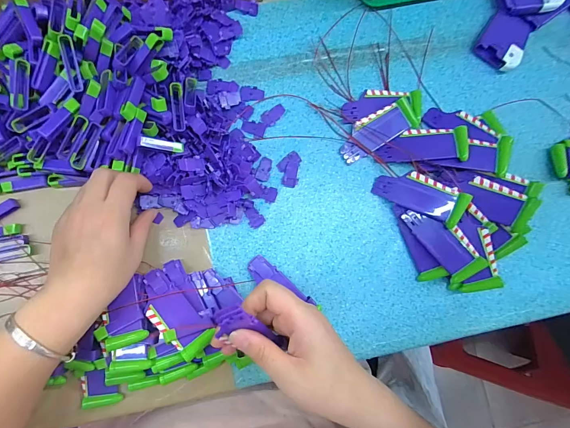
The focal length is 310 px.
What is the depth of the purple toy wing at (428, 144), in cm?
33.7
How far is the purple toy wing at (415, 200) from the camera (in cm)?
33.2
